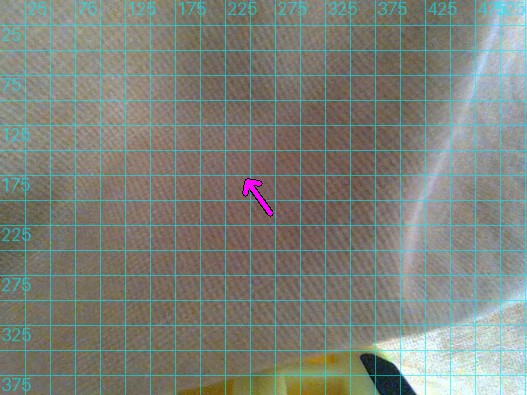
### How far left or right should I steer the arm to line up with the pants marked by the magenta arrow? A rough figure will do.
3 mm to the left

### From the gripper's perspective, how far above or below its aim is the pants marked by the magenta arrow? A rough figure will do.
44 mm up

